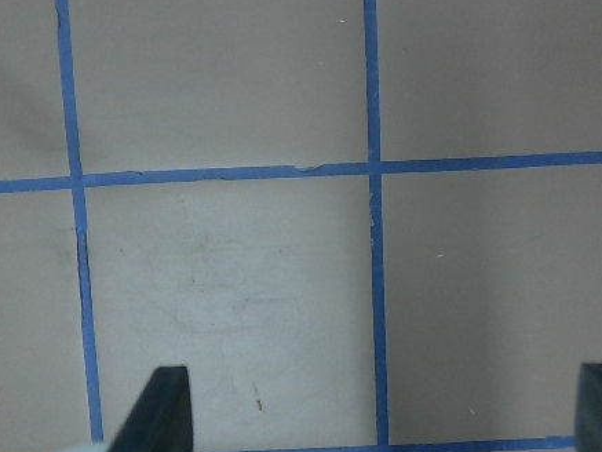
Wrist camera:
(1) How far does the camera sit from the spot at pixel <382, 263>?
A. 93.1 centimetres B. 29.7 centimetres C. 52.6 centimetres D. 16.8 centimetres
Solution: C
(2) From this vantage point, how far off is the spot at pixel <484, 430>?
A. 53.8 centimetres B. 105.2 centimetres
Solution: A
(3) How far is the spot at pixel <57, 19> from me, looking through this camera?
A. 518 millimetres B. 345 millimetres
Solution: A
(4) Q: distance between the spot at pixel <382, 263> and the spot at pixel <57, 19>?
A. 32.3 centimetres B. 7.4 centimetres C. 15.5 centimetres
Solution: A
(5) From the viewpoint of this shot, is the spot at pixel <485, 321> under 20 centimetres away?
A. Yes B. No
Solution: B
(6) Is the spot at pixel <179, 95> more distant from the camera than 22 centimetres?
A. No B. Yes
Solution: B
